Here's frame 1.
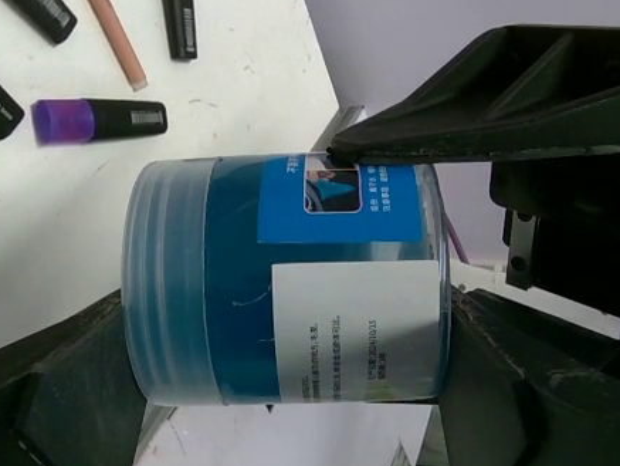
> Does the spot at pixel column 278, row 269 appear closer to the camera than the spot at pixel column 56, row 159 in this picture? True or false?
true
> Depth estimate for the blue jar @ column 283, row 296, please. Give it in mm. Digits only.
117
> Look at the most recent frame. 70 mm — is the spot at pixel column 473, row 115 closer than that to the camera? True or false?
false
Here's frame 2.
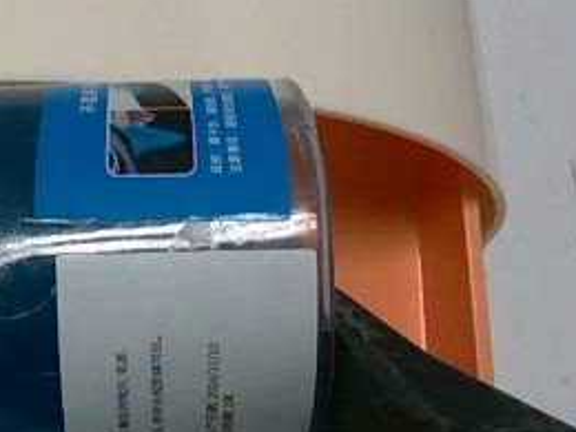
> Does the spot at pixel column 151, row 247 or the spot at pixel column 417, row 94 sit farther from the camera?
spot at pixel column 417, row 94
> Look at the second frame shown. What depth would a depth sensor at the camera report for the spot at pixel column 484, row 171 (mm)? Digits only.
209
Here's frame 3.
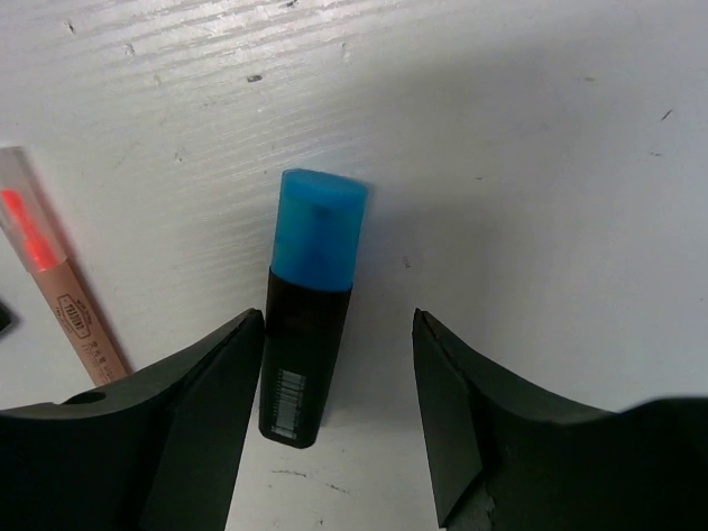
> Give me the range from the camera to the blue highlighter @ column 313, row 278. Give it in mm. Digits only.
135
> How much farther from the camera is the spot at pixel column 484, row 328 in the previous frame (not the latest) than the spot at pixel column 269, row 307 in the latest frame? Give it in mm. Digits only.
75
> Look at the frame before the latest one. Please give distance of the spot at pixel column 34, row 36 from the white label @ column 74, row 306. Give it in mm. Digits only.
74
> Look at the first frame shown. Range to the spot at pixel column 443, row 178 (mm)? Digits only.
780
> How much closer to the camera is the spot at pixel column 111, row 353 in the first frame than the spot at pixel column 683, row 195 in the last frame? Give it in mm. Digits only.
26
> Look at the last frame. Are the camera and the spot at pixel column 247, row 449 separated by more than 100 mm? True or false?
true
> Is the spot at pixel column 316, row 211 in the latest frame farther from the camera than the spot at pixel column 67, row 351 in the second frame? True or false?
true
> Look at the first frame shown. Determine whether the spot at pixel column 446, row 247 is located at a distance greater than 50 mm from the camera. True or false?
true
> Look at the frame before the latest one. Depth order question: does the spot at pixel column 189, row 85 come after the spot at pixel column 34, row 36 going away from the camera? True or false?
false
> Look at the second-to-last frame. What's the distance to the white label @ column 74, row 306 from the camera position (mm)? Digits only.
104
